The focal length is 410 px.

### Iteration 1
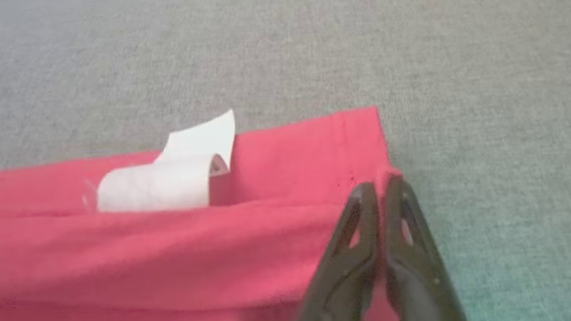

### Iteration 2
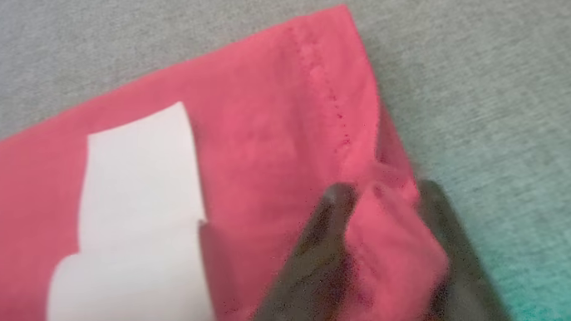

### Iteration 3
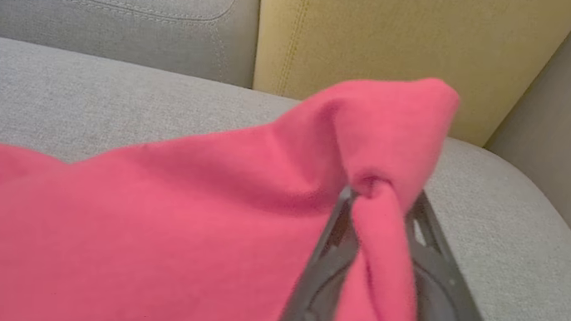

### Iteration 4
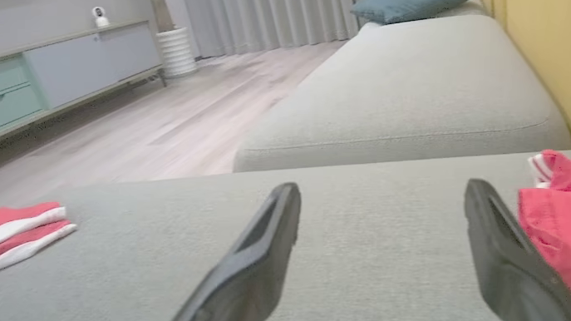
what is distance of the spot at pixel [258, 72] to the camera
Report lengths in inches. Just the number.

122.7

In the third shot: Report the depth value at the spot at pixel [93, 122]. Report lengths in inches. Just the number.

10.2

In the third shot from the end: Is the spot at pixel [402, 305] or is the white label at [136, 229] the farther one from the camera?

white label at [136, 229]

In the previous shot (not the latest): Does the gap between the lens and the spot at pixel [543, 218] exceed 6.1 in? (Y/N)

Y

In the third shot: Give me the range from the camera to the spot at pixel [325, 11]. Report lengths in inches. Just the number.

15.1

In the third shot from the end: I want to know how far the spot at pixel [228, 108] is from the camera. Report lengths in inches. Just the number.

4.6

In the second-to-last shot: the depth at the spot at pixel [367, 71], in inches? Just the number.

16.3

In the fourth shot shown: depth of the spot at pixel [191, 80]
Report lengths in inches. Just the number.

131.1

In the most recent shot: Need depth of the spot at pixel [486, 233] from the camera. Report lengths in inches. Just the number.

3.2

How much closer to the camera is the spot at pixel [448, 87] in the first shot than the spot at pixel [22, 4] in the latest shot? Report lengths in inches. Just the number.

101.4

